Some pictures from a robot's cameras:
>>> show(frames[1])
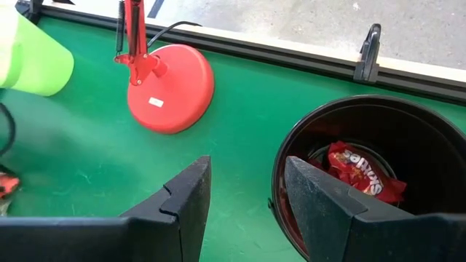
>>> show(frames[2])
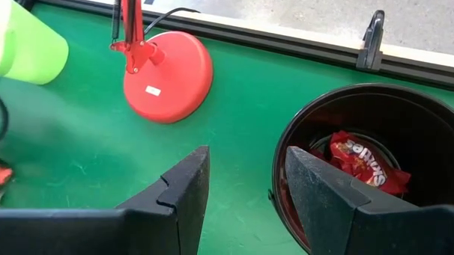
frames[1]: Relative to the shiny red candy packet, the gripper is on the left.
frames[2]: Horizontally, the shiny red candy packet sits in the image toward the right.
